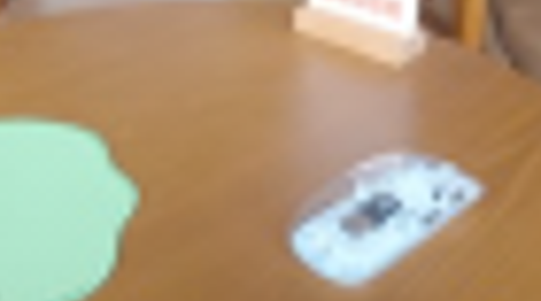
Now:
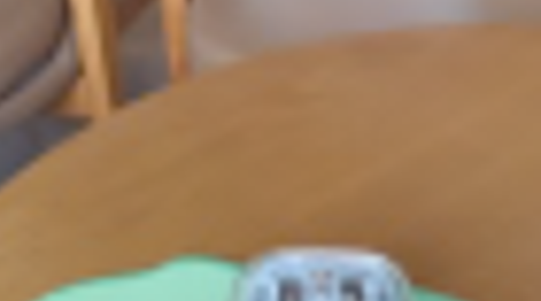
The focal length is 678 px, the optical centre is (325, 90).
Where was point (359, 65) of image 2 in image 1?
[71, 25]
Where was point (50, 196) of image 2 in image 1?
out of view
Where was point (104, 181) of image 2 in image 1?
out of view
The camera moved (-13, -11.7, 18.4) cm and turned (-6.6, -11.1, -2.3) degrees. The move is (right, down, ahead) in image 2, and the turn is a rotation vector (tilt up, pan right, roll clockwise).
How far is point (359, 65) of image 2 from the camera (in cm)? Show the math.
Match in image 1: (71, 25)
Lens distortion: too large to triangulate
Depth by eye: about 41.4 cm
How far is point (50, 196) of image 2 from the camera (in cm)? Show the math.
Match in image 1: out of view, so can't triangulate
Depth by eye: about 32.3 cm
